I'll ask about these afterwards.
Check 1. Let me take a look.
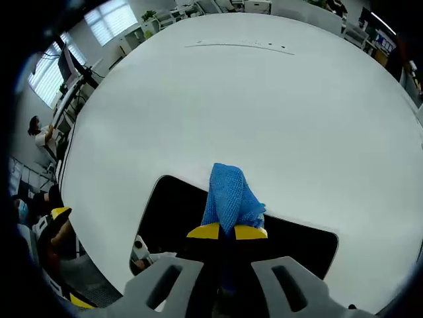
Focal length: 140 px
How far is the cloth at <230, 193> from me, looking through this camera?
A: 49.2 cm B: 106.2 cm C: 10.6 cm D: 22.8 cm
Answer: C
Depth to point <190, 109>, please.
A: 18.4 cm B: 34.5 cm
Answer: A
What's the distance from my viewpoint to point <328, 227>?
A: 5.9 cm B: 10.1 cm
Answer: B
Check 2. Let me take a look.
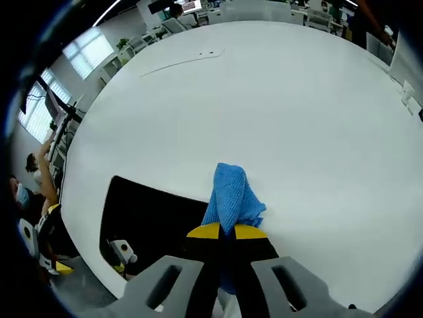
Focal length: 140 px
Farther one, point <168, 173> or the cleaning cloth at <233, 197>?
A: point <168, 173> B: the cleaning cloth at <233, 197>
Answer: A
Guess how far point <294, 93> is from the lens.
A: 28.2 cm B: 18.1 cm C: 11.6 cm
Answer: B
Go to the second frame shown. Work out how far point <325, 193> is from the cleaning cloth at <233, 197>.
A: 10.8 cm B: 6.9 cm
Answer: A
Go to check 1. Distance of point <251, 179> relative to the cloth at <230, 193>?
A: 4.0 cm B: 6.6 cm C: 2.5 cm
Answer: A
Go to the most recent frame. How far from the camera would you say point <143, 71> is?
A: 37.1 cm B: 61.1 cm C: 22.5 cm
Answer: A
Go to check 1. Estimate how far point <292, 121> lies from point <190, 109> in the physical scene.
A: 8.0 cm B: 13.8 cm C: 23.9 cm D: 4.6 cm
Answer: B
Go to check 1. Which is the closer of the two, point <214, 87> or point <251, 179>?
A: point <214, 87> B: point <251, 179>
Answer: B
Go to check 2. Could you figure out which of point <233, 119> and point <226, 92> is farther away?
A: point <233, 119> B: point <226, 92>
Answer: B
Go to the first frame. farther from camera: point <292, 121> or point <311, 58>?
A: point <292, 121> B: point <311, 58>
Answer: B
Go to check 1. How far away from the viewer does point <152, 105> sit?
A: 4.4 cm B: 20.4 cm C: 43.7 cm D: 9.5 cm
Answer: B
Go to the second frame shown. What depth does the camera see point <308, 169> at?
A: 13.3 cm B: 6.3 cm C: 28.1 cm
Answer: A
